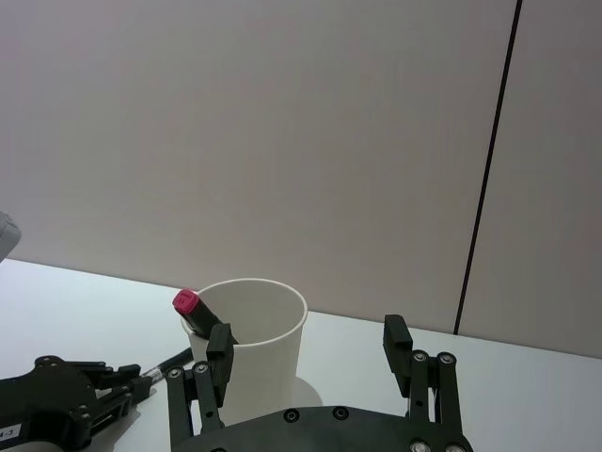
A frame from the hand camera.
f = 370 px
Q1. From this vantage point, how far off is the spot at 146,96 (millimeters)? Digits only.
A1. 421

Q2. From this vantage point, how far off is the spot at 101,273 (millimeters)? Digits only.
A2. 546

Q3. From this vantage point, how far off is the spot at 118,417 (millimeters)? Digits only.
A3. 303

Q4. From this vantage point, how far off is the spot at 343,61 (millimeters)? Digits only.
A4. 349

Q5. From this vantage point, how far off is the spot at 597,325 (millimeters)? Digits only.
A5. 369

Q6. From this vantage point, how far off is the spot at 414,168 (millimeters)? Digits only.
A6. 366

